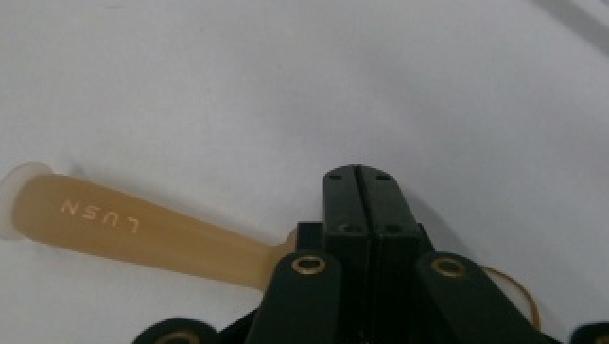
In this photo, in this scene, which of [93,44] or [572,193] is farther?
[93,44]

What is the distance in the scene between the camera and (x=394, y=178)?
0.112 metres

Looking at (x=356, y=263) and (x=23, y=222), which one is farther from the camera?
(x=23, y=222)

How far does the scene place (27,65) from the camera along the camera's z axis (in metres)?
0.137

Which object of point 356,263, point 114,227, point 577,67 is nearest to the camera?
point 356,263

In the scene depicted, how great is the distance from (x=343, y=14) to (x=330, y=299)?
102 mm

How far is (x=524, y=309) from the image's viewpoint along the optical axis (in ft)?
0.339

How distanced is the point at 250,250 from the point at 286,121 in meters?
0.045

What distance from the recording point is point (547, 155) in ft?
0.377

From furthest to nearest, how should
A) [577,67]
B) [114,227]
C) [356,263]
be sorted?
[577,67] → [114,227] → [356,263]

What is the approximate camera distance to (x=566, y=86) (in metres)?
0.121

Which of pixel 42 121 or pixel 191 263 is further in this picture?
pixel 42 121

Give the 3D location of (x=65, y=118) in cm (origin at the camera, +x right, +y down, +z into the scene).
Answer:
(-7.5, -1.7, 13.0)

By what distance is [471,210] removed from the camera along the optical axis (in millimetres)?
112

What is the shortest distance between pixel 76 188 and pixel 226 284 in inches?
1.75

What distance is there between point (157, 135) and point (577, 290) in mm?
124

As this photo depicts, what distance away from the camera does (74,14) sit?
0.465ft

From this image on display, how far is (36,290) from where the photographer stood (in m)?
0.113

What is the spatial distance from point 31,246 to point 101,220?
0.109 ft

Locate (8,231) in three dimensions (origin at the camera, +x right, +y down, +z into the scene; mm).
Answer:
(-84, 17, 119)

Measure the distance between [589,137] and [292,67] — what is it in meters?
0.090

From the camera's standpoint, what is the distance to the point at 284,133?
123 millimetres

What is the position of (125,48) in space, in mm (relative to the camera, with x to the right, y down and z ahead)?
(-59, -41, 136)
